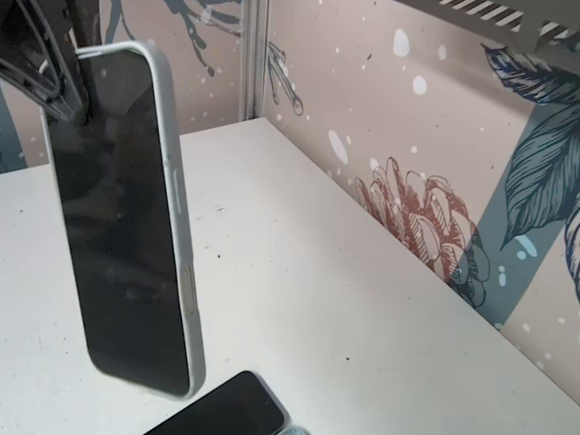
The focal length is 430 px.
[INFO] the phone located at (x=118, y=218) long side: 5.8 inches
